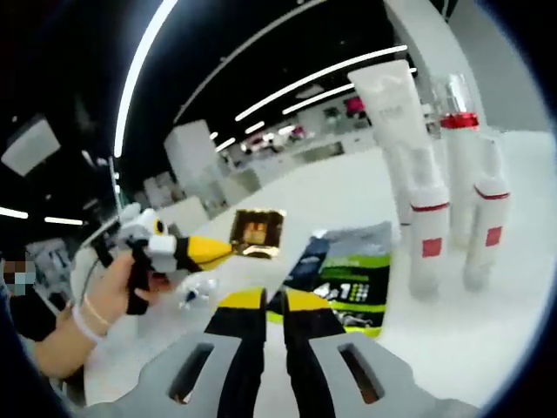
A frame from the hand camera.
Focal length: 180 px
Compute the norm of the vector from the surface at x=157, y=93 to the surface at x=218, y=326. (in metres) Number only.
3.66

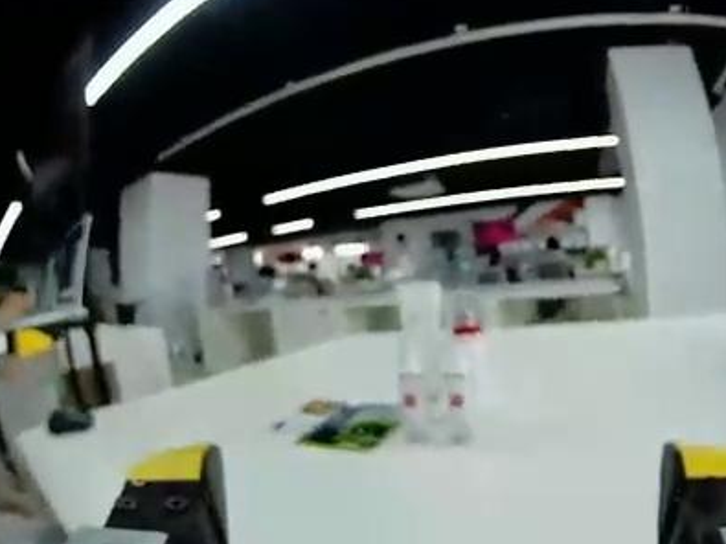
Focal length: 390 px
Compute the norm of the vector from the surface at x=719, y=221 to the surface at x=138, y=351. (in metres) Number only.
3.57

